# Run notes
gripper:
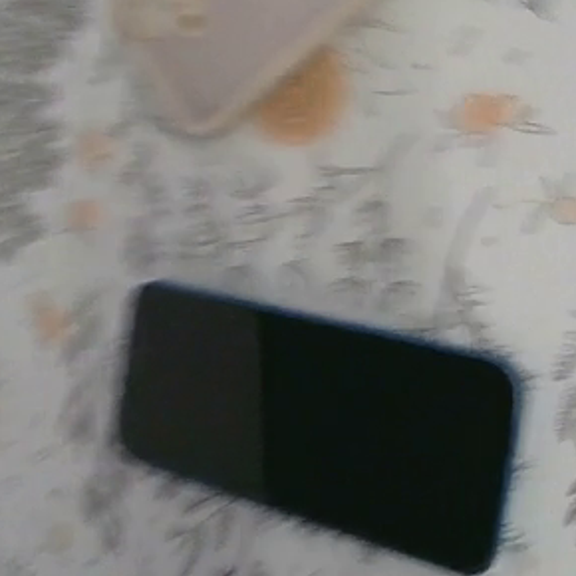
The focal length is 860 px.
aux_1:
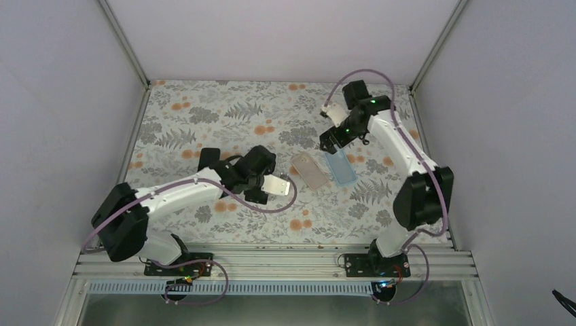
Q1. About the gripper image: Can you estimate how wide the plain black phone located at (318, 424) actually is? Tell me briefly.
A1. Maybe 7.0 centimeters.

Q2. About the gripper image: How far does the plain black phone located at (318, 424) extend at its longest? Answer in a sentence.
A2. It's about 14.7 centimeters long.

